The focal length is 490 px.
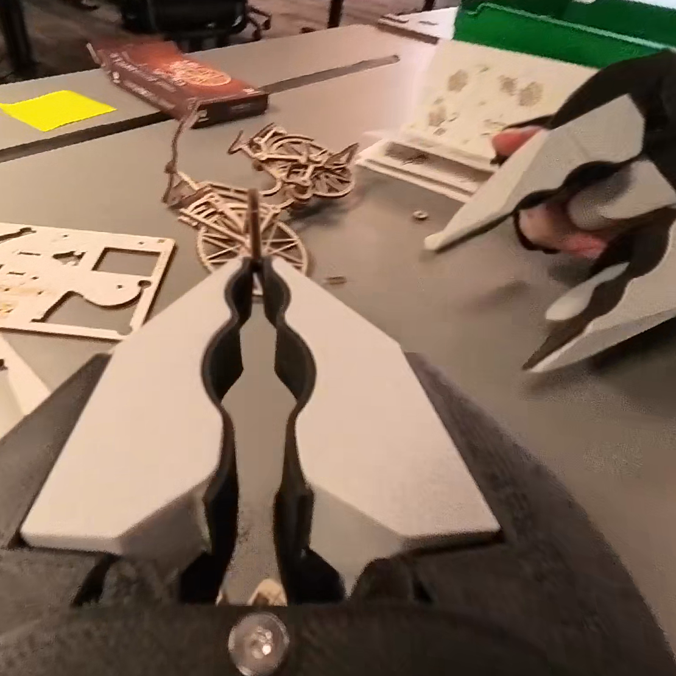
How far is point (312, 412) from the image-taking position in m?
0.084

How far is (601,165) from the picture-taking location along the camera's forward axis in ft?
0.696

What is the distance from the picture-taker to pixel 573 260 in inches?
13.83

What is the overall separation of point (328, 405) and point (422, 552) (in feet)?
0.090

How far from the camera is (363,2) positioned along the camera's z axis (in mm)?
4667

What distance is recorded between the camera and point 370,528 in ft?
0.225

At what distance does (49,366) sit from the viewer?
0.211m

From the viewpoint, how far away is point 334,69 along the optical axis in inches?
24.16

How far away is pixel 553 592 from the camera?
2.56 inches

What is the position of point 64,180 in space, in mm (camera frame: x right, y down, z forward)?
(-204, -117, 329)

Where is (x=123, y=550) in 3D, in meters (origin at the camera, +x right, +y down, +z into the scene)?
(-0.028, 0.027, 0.061)

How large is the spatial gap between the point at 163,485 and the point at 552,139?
7.95 inches

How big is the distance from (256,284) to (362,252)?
3.61 inches

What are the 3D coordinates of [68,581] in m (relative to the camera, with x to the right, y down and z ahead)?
(-0.033, 0.029, 0.056)

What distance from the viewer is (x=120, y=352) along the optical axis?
9.1 centimetres
